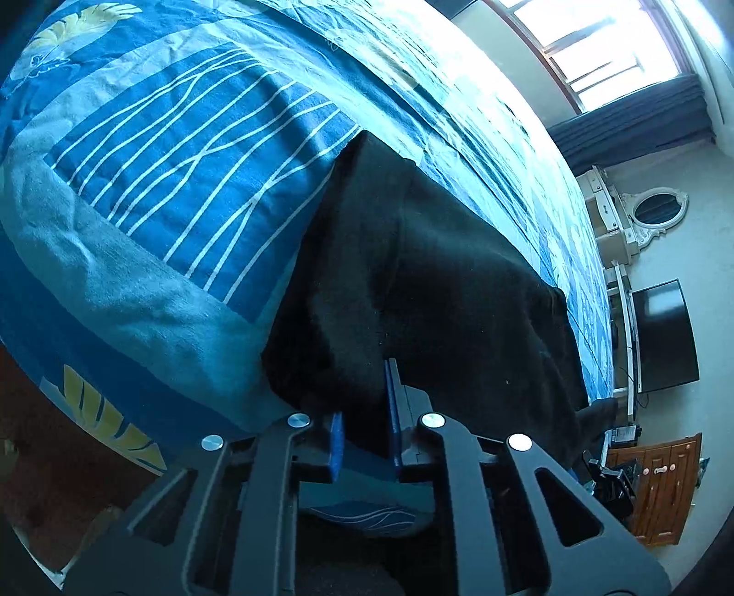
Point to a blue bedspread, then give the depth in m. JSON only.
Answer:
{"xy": [152, 151], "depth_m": 0.091}

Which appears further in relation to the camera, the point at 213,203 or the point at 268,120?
the point at 268,120

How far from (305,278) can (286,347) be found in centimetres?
2.7

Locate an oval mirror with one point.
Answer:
(656, 211)

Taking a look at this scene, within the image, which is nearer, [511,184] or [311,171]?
[311,171]

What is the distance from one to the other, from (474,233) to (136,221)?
19.8 centimetres

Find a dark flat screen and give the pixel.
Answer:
[664, 339]

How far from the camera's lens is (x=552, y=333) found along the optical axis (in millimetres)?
265

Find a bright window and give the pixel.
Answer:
[592, 46]

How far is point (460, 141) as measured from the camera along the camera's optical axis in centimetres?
28.3

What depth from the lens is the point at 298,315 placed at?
0.100 meters

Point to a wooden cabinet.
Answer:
[661, 491]

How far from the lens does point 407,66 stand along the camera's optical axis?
28.0cm

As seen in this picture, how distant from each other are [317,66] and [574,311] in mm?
546

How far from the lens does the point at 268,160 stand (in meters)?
0.133

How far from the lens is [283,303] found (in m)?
0.106

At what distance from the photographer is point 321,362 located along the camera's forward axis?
0.297 ft

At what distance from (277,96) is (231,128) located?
0.136 ft

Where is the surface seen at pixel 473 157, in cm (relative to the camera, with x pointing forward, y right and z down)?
(29.1, 12.8, -16.5)

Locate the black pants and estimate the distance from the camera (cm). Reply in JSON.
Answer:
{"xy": [413, 284], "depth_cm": 13.4}

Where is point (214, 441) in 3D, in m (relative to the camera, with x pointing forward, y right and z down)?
(0.062, -0.042, 0.040)

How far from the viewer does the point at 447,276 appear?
14.4cm

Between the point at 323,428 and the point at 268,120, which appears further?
the point at 268,120
